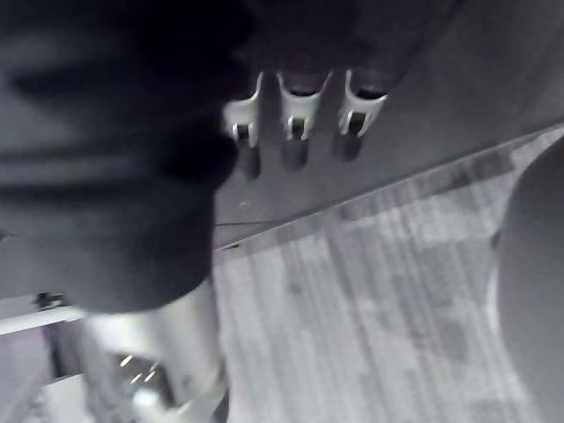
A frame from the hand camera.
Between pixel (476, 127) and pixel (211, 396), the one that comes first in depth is pixel (211, 396).
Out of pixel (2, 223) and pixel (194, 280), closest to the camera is pixel (2, 223).
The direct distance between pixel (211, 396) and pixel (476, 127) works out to 236 millimetres.
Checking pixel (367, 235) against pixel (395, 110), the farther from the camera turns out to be pixel (367, 235).
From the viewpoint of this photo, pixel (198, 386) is 160 millimetres away.
